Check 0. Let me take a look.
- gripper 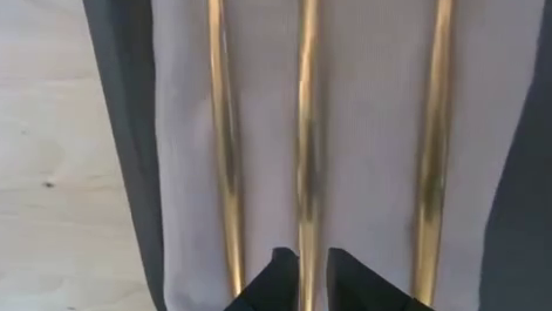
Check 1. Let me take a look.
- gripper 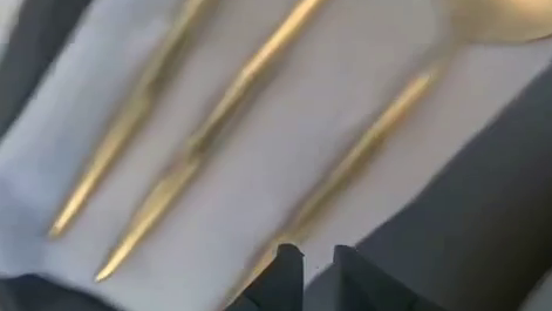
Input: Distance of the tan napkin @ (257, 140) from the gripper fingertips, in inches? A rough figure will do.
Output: 2 in
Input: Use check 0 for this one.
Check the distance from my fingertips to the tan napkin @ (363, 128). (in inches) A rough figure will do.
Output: 2 in
